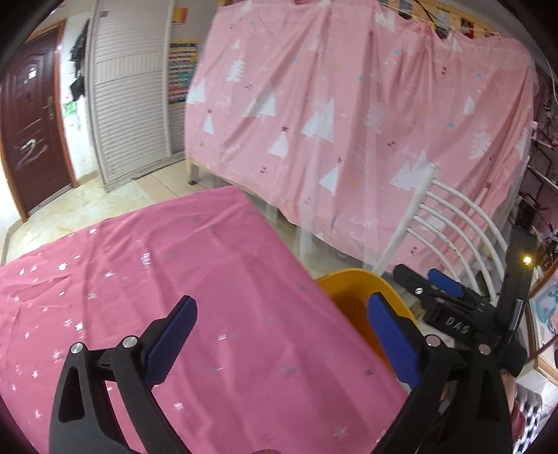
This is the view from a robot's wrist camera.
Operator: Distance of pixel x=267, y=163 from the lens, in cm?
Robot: 115.3
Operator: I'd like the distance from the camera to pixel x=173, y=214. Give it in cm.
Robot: 27.1
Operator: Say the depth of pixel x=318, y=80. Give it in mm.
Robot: 825
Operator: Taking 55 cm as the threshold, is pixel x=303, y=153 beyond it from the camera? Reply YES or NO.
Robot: YES
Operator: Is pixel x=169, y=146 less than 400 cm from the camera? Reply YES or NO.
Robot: YES
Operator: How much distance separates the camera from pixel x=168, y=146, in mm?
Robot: 1839
